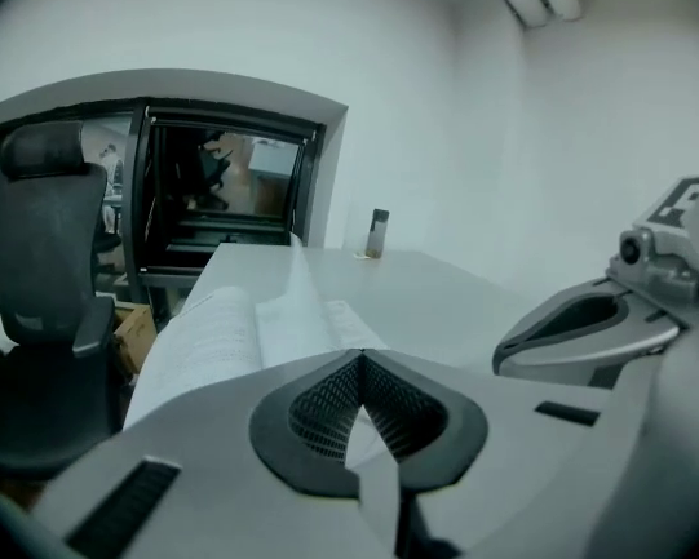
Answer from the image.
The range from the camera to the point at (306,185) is 93.5 centimeters.
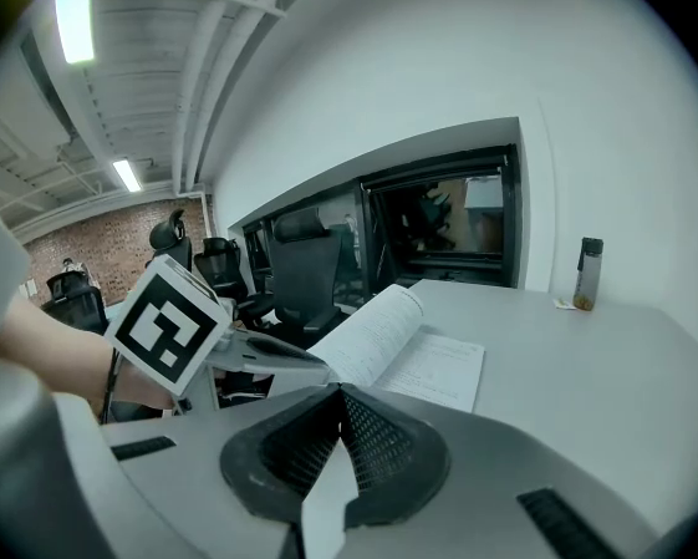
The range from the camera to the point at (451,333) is 35.8 centimeters.
